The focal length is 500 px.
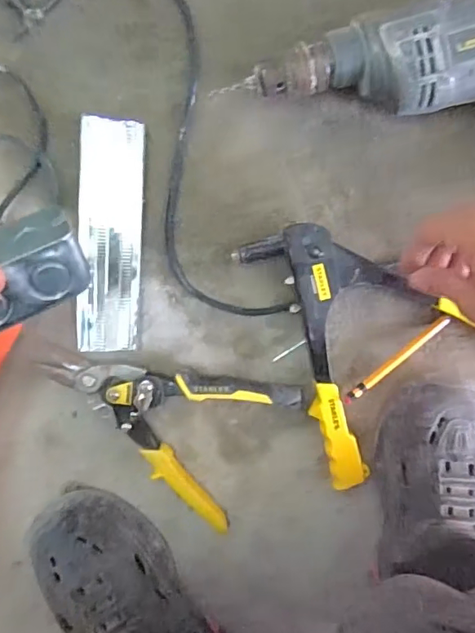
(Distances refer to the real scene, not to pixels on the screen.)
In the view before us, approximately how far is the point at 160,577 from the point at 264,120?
43.5cm

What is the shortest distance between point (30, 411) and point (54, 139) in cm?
25.2

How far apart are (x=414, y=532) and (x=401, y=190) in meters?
0.309

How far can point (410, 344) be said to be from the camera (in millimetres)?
466

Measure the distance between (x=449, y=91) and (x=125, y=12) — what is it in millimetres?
282

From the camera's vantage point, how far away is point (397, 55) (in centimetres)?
38.7

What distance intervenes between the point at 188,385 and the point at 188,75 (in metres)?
0.275

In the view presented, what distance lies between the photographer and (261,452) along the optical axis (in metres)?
0.490

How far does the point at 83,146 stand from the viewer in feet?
1.420

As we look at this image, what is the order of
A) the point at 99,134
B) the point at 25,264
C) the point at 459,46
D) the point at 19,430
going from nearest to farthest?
the point at 25,264 < the point at 459,46 < the point at 99,134 < the point at 19,430

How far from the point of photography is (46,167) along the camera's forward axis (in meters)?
0.451

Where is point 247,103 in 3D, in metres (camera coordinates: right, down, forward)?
(0.009, -0.188, 0.446)

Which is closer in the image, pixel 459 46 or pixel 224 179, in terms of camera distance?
pixel 459 46

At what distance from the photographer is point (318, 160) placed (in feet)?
1.503

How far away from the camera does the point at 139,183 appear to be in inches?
17.42

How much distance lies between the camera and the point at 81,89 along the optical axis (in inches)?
17.61

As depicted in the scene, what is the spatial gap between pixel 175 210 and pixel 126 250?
5.8cm

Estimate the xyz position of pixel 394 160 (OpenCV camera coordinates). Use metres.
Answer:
(0.145, -0.144, 0.465)

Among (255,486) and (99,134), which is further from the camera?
(255,486)

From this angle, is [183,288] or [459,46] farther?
[183,288]

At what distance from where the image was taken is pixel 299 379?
0.476m

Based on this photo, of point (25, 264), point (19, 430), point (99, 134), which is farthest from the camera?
point (19, 430)

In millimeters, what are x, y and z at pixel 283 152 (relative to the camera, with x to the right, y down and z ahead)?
(42, -149, 456)
